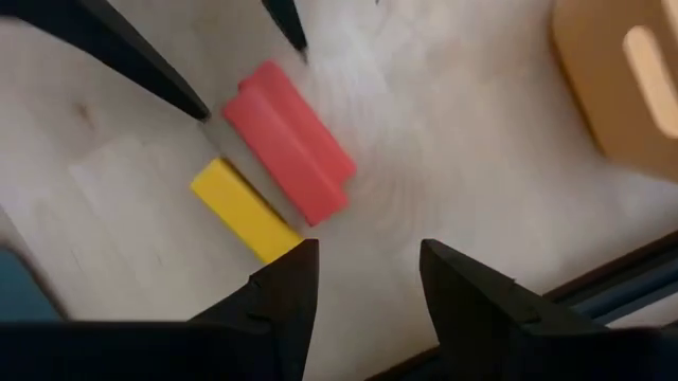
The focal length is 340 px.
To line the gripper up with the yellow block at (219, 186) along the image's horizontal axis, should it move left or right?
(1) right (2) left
2
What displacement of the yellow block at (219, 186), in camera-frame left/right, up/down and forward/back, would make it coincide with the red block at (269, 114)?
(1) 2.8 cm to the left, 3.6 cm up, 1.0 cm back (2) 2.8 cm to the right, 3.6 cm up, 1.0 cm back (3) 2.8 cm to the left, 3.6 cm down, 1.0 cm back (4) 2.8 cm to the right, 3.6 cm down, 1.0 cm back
2
